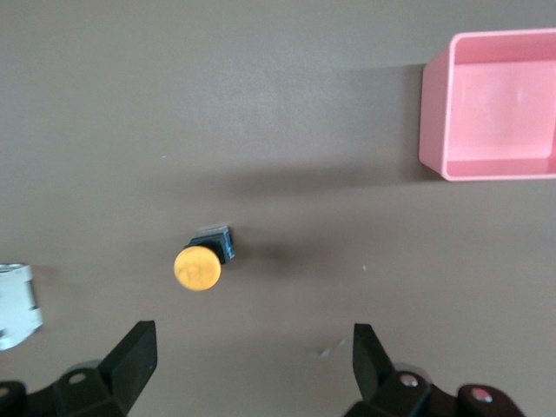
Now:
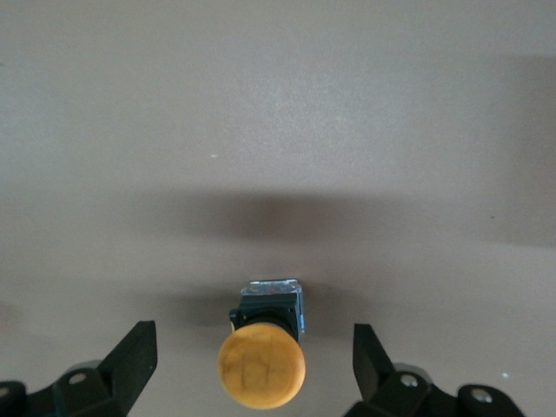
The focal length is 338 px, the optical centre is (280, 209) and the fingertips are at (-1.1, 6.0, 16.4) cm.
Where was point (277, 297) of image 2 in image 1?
[212, 235]
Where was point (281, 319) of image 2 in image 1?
[210, 245]
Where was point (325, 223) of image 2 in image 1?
[239, 189]
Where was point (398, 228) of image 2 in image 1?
[284, 186]
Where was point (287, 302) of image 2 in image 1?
[216, 237]
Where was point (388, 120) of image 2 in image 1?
[265, 120]
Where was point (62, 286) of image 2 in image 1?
[84, 249]
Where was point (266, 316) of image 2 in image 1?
[201, 244]
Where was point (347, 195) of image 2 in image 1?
[249, 170]
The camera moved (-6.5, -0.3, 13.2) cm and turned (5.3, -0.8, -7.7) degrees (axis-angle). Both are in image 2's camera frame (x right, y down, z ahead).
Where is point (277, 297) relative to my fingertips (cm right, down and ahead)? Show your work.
Same point in image 1: (212, 235)
Lens distortion: small
Corrected for the turn = (212, 235) rotated by (-5.3, 0.8, 7.7) degrees = (211, 257)
Parallax in x = 211 - 277 = -66 px
Pixels from centre = 211 - 280 = -69 px
Depth = (focal length * move right - pixels from centre * move ahead) / parallax = (338 * (-6.5) - (-69) * 13.2) / (-66) = (-2197 - (-910.8)) / (-66) = -1286.2 / (-66) = 19.5 cm
Right of the camera = (x - centre x) * depth / focal length = (277 - 280) * 19.5 / 338 = -0.2 cm
Down from the camera = (y - centre y) * depth / focal length = (297 - 209) * 19.5 / 338 = 5.1 cm
From the fingertips = (right, down, depth) - fingertips = (-0.2, 5.1, 19.5) - (-1.1, 6.0, 16.4) = (0.9, -0.9, 3.1) cm
Between the fingers? no
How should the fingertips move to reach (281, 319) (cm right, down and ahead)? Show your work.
Same point in image 1: (210, 245)
Lens distortion: small
Corrected for the turn = (210, 245) rotated by (-5.3, 0.8, 7.7) degrees = (208, 267)
Parallax in x = 208 - 281 = -73 px
Pixels from centre = 208 - 280 = -72 px
Depth = (focal length * move right - pixels from centre * move ahead) / parallax = (338 * (-6.5) - (-72) * 13.2) / (-73) = (-2197 - (-950.4)) / (-73) = -1246.6 / (-73) = 17.1 cm
Right of the camera = (x - centre x) * depth / focal length = (281 - 280) * 17.1 / 338 = 0.1 cm
Down from the camera = (y - centre y) * depth / focal length = (319 - 209) * 17.1 / 338 = 5.6 cm
From the fingertips = (right, down, depth) - fingertips = (0.1, 5.6, 17.1) - (-1.1, 6.0, 16.4) = (1.2, -0.4, 0.7) cm
Between the fingers? maybe
